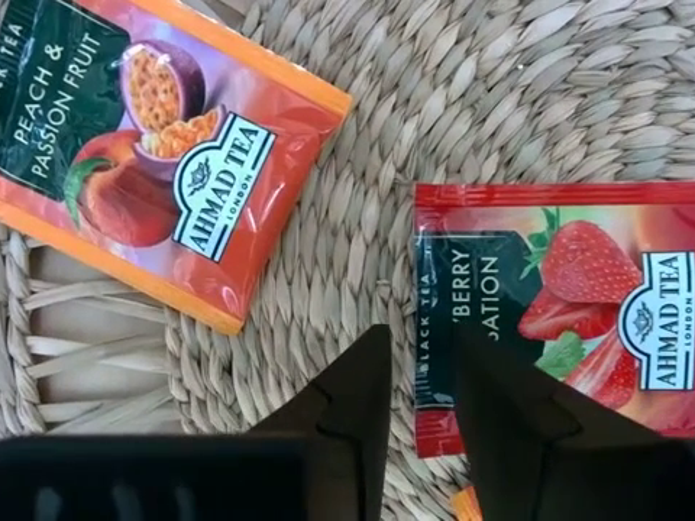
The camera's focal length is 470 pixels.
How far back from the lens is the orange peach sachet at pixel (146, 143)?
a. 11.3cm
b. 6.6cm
a. 11.3cm

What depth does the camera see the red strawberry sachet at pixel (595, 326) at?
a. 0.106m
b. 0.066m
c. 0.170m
a. 0.106m

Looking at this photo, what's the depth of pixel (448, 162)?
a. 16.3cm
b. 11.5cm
b. 11.5cm

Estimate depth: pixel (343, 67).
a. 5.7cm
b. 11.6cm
b. 11.6cm

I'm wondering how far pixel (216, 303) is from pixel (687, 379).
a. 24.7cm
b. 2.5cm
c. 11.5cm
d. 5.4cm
c. 11.5cm

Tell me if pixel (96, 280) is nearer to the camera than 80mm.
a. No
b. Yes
a. No

